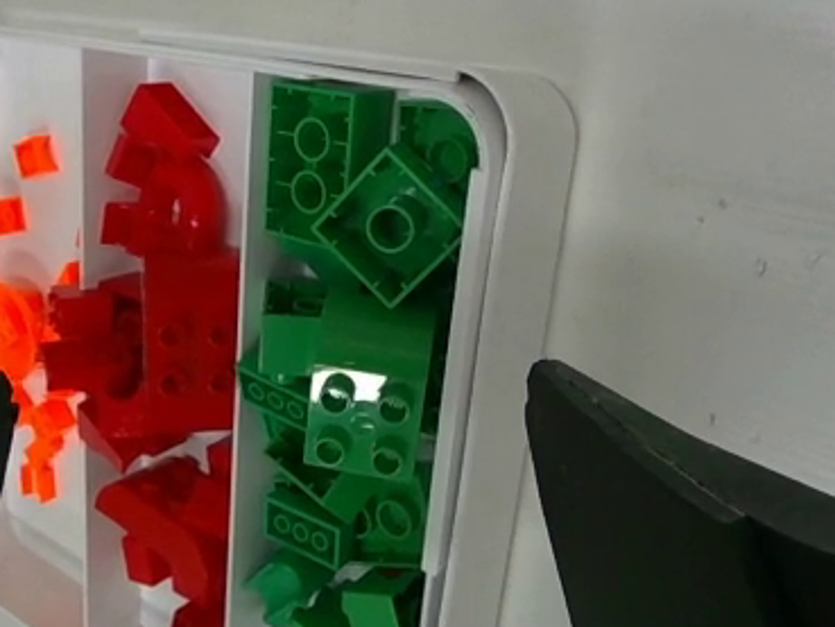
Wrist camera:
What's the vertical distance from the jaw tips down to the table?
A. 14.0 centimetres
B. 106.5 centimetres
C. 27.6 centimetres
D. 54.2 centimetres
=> A
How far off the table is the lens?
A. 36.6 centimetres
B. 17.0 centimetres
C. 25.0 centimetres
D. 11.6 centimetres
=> C
